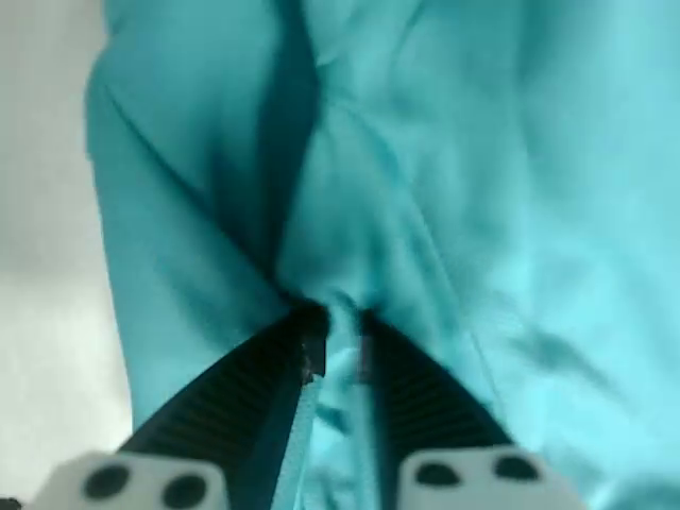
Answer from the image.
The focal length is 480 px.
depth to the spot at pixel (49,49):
9.6 centimetres
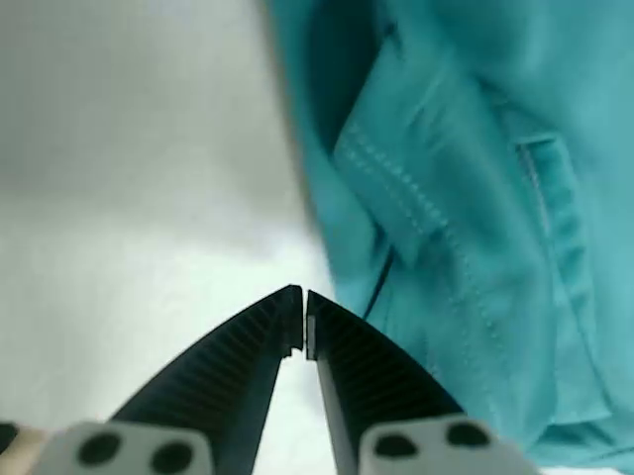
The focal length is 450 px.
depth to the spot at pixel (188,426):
8.1 centimetres
